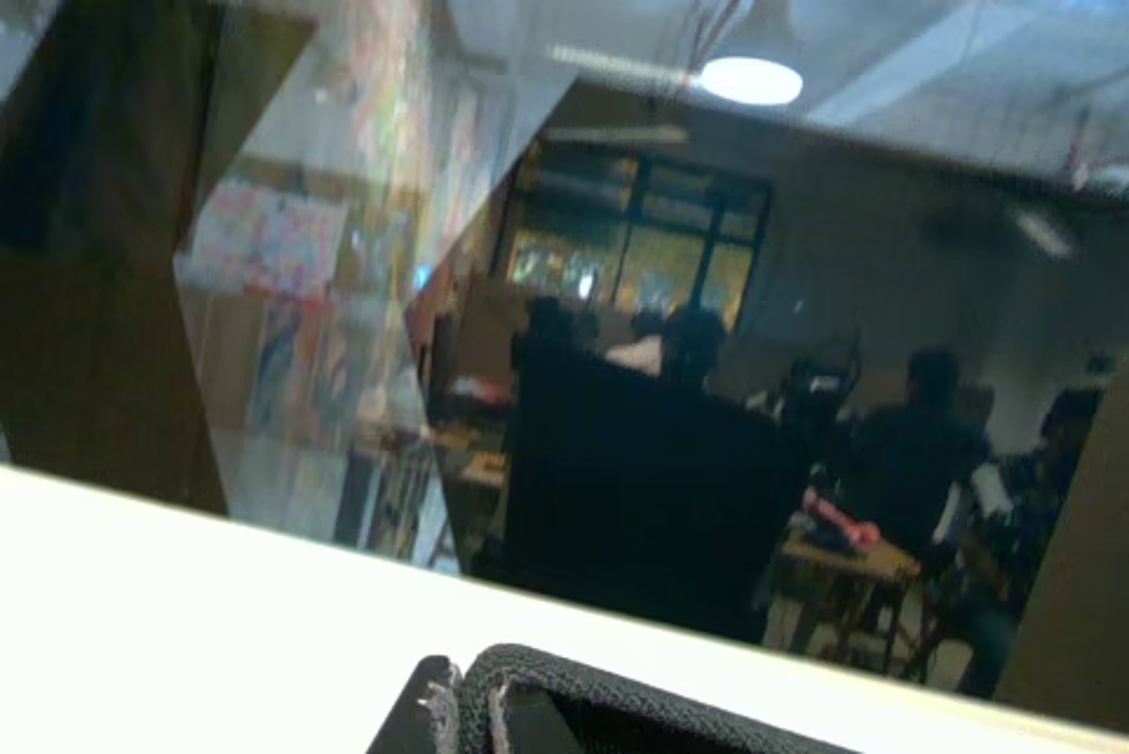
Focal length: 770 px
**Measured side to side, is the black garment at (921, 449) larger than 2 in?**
Yes

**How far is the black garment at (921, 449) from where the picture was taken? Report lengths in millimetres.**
602 mm

